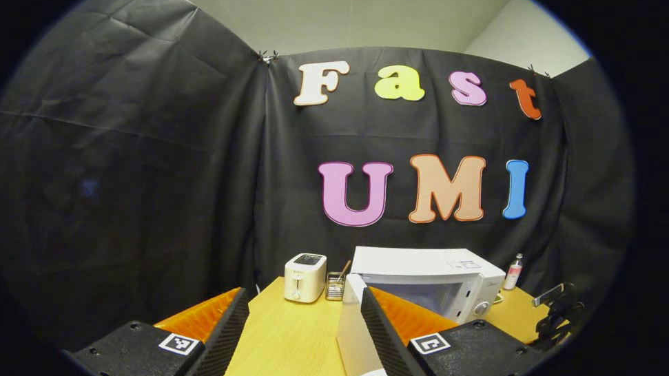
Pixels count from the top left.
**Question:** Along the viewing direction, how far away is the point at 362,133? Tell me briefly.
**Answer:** The range from the camera to the point at 362,133 is 972 mm.

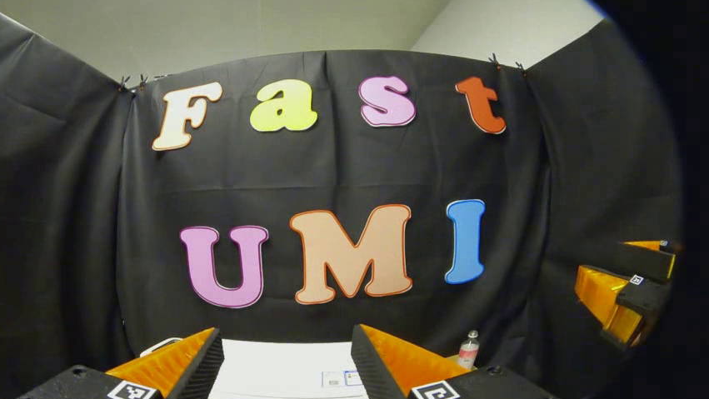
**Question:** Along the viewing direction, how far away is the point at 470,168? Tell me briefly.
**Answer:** The range from the camera to the point at 470,168 is 891 mm.

